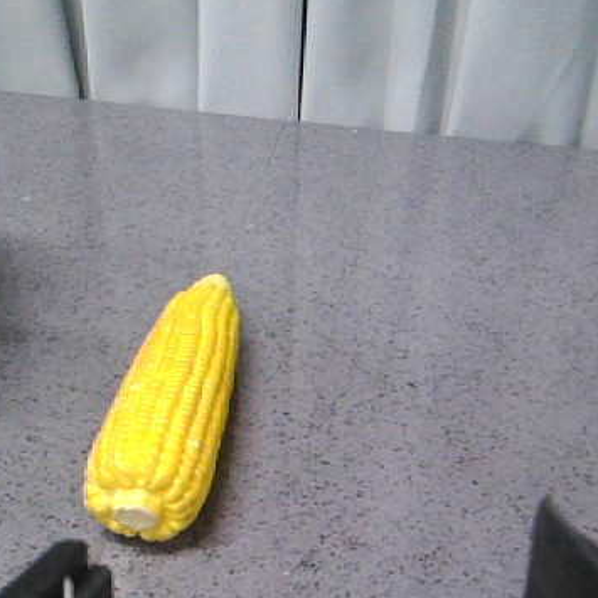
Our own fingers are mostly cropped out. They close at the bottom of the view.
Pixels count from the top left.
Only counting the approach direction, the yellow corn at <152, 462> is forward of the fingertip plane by 0.190 metres.
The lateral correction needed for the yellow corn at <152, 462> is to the left.
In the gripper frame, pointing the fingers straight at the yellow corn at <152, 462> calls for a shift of 0.061 metres to the left and 0.077 metres down.
